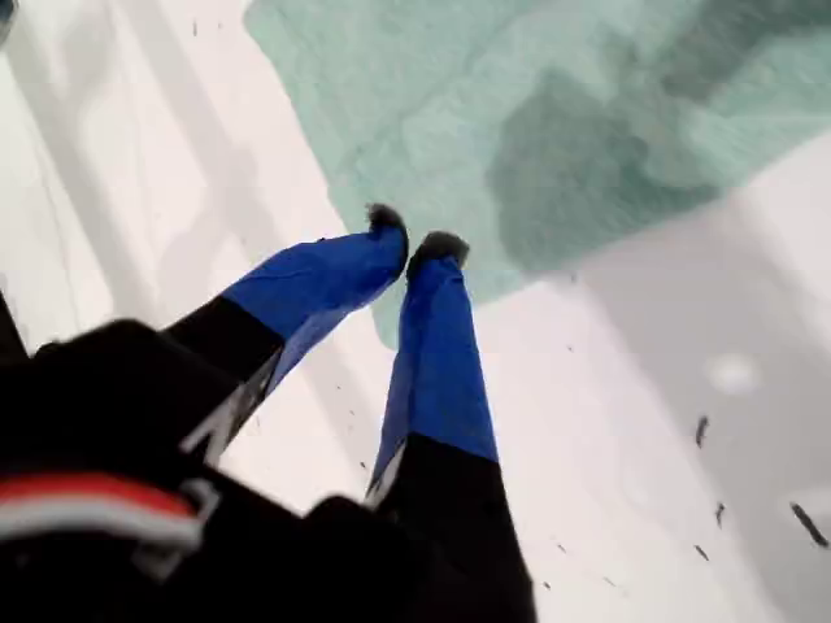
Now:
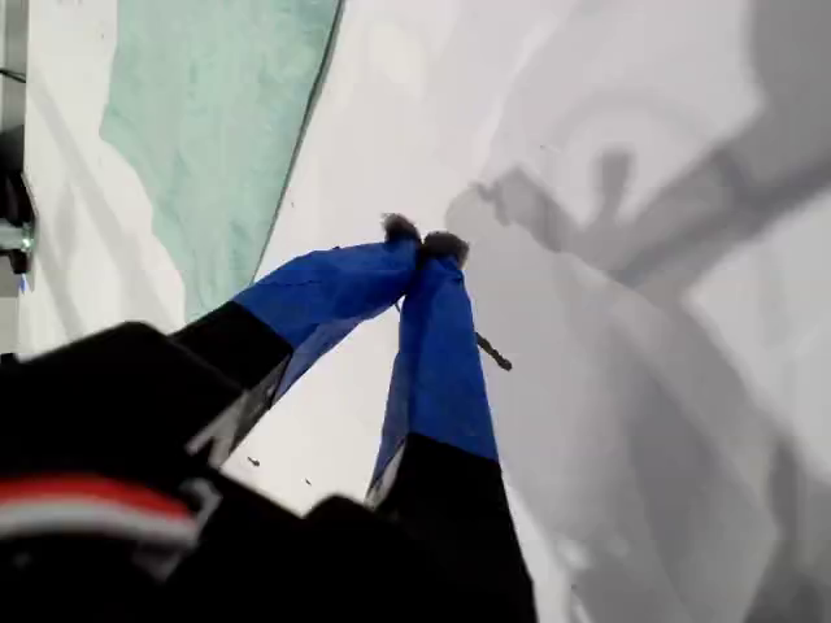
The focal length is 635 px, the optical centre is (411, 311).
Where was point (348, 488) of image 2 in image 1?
[548, 505]
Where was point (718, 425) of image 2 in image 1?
out of view
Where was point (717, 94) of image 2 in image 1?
out of view
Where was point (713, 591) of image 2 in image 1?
out of view
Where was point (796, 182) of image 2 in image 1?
out of view
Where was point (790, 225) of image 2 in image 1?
out of view
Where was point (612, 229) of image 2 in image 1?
out of view
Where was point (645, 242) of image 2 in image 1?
out of view
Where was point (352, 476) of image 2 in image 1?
[559, 500]
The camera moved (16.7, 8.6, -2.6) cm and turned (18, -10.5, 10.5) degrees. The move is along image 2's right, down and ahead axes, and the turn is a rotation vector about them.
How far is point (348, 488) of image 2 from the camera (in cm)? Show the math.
In image 1: (548, 505)
Lens distortion: small
Corrected for the turn = (548, 505) rotated by (-18, 10.5, -10.5) degrees = (775, 730)
Disparity in x = 775 − 348 = 427 px
Pixels from centre = 775 − 411 = 364 px
Depth = (focal length × move right − pixels from centre × move ahead) ÷ disparity = (635 × 16.7 − 364 × (-2.6)) ÷ 427 = (10604.5 − (-946.4)) ÷ 427 = 11550.9 ÷ 427 = 27.1 cm
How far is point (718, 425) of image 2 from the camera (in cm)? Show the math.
In image 1: out of view, so can't triangulate
Depth by eye ≈ 15.7 cm
